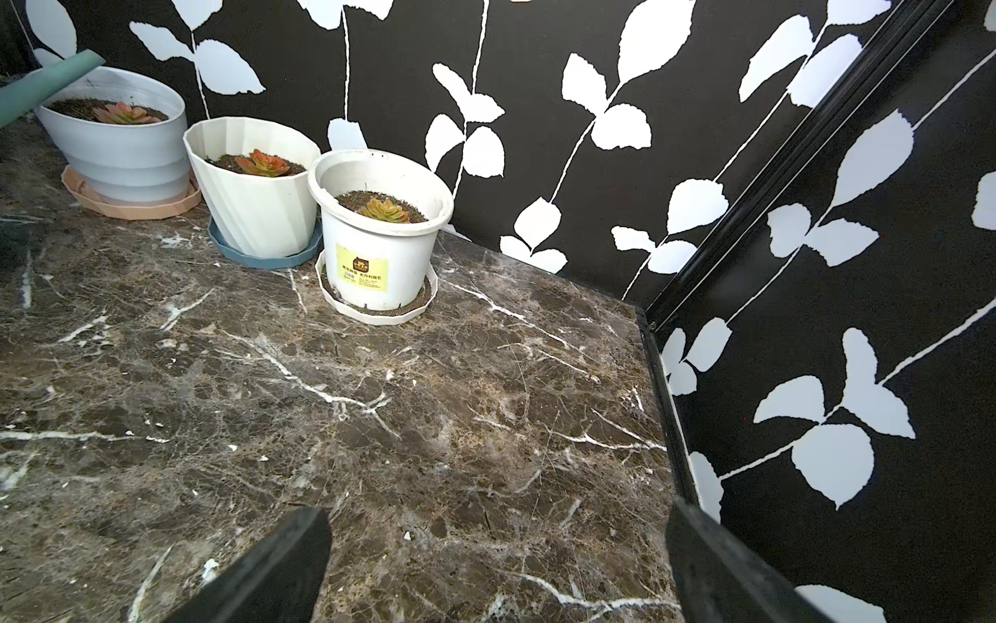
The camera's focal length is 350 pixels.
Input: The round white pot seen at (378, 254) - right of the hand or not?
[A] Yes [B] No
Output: [B] No
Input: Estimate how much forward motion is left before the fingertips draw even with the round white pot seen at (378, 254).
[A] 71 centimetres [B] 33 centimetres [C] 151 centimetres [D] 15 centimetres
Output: [B] 33 centimetres
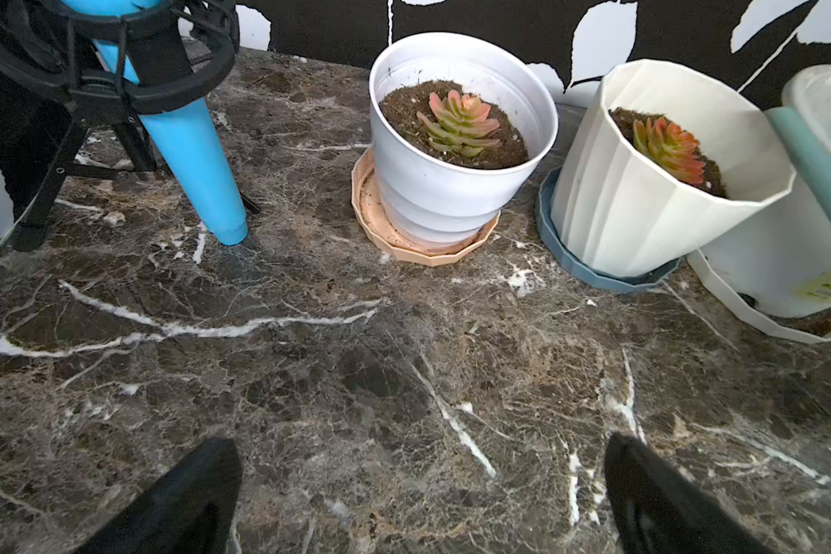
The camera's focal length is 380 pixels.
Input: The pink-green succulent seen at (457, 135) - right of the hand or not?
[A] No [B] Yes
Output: [B] Yes
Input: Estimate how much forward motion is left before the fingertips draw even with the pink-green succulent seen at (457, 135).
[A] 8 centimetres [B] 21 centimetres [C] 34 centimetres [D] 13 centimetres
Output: [B] 21 centimetres
